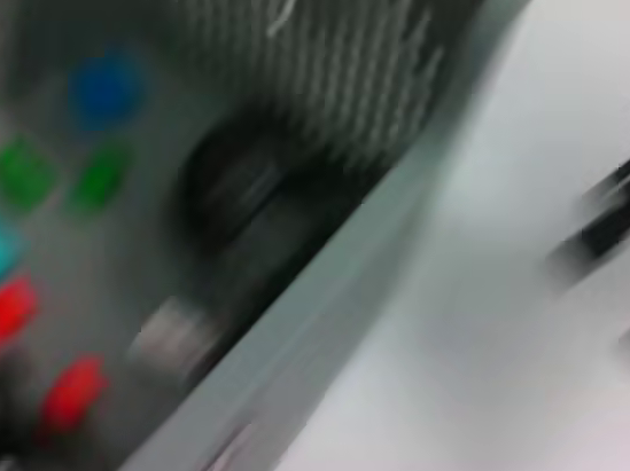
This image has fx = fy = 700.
**Question:** Determine whether the point at (505, 350) is located at a distance greater than 20 cm from the camera.
**Answer:** Yes.

**Question:** Determine whether the point at (155, 322) is located at a distance greater than 20 cm from the camera.
**Answer:** Yes.

**Question:** Determine whether the point at (601, 300) is located at a distance greater than 10 cm from the camera.
**Answer:** Yes.

**Question:** Determine whether the point at (603, 26) is located at a distance greater than 30 cm from the camera.
**Answer:** Yes.

**Question:** Determine whether the point at (115, 409) is located at a distance greater than 58 cm from the camera.
**Answer:** No.

**Question:** Determine whether the point at (241, 303) is located at a distance greater than 48 cm from the camera.
**Answer:** No.

**Question:** Find the real distance, not the image one, between the point at (505, 350) and the point at (90, 38). I need it in cm. Number only.
**Answer:** 27.0

